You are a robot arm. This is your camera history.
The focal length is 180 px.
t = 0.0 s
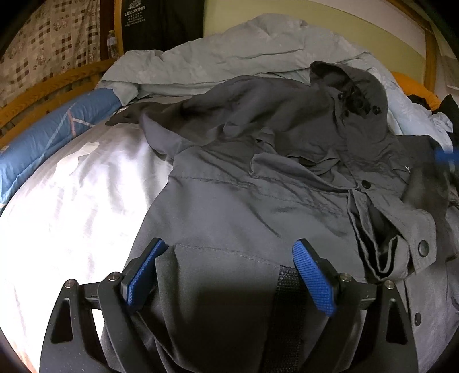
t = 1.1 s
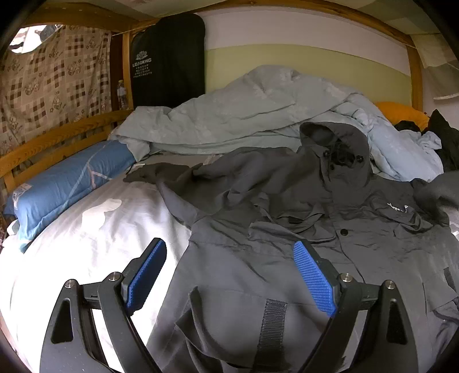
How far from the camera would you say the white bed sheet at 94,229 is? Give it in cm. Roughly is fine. 28
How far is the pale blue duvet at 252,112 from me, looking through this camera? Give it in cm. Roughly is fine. 59
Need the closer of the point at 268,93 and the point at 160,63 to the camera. point at 268,93
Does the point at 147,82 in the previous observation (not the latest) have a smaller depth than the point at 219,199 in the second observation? No
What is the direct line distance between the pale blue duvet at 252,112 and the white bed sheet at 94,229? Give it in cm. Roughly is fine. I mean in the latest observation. 60
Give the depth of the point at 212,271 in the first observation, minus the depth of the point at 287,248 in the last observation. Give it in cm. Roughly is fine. -11
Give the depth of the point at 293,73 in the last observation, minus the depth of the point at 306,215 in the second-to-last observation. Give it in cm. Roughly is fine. 45
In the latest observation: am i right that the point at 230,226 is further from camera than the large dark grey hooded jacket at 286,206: No
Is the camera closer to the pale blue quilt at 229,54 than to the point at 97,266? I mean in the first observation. No
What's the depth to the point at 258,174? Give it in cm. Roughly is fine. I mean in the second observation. 35
